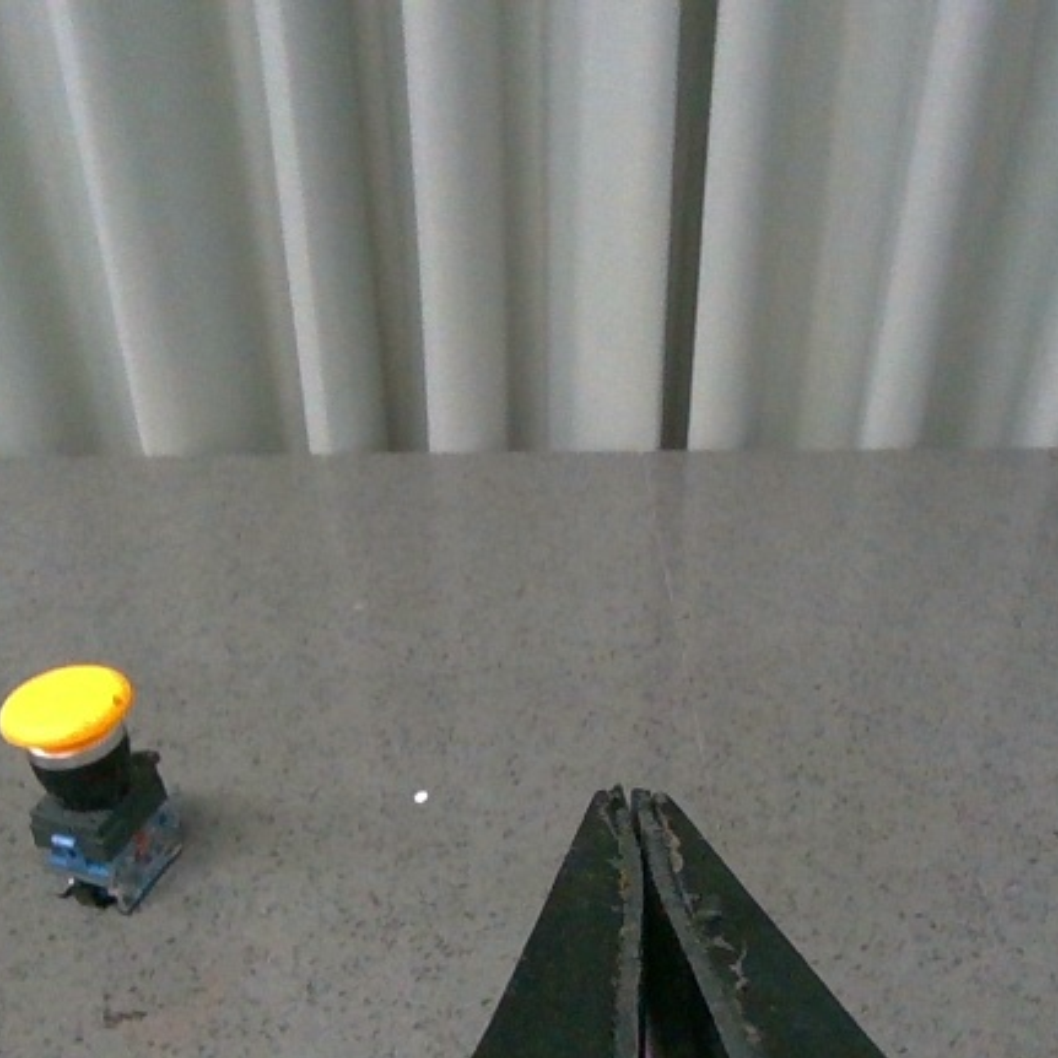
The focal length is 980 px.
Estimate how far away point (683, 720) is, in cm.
41.9
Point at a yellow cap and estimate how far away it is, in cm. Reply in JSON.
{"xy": [60, 710], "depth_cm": 30.0}
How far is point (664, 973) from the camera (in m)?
0.078
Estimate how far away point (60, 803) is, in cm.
31.4
